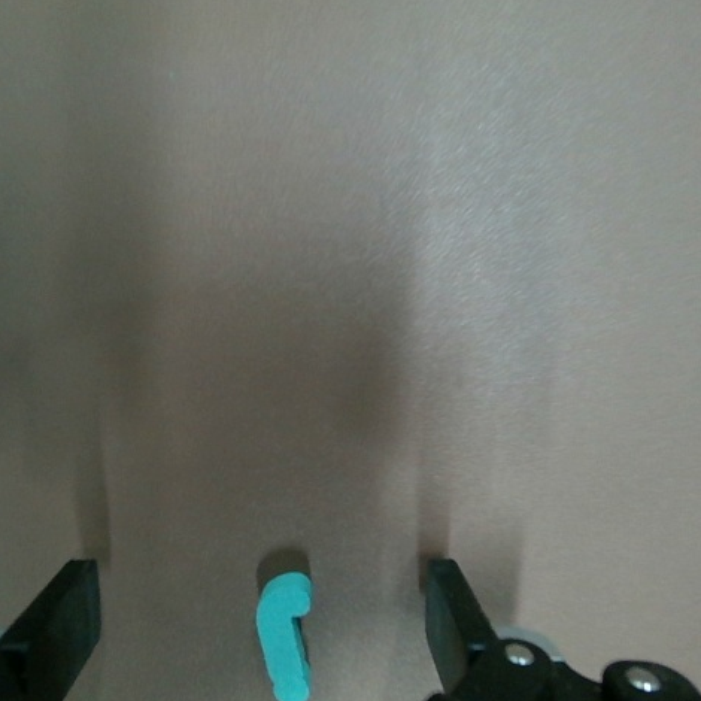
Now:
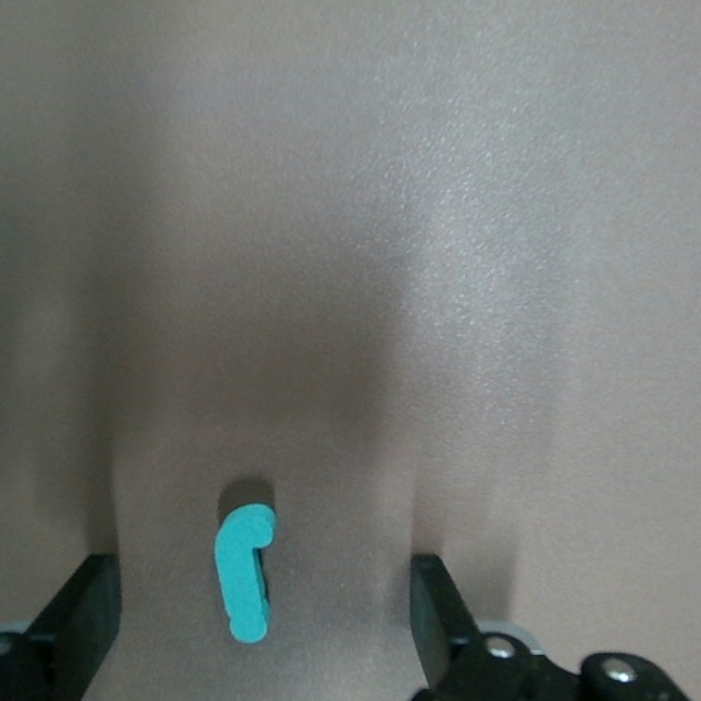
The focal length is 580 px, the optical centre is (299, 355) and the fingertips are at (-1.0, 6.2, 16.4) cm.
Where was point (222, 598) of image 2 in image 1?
[265, 664]
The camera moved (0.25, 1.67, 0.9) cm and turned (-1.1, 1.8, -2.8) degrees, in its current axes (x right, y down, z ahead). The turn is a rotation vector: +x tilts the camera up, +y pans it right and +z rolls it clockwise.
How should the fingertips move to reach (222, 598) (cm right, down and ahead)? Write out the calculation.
In image 1: (265, 664)
Lens distortion: small
Corrected for the turn = (265, 664) rotated by (1.1, -1.8, 2.8) degrees = (232, 648)
Shift in y = 648 − 598 = 50 px
Pixels from centre = 648 − 355 = 293 px
Depth = (focal length × move down − pixels from centre × move ahead) / shift = (580 × 1.67 − 293 × 0.9) / 50 = (968.6 − 263.7) / 50 = 704.9 / 50 = 14.1 cm
Right of the camera = (x − centre x) × depth / focal length = (222 − 299) × 14.1 / 580 = -1.9 cm
Down from the camera = (y − centre y) × depth / focal length = (598 − 355) × 14.1 / 580 = 5.9 cm
From the fingertips = (right, down, depth) − fingertips = (-1.9, 5.9, 14.1) − (-1.0, 6.2, 16.4) = (-0.9, -0.3, -2.3) cm
Is that point where the fingertips would close? yes
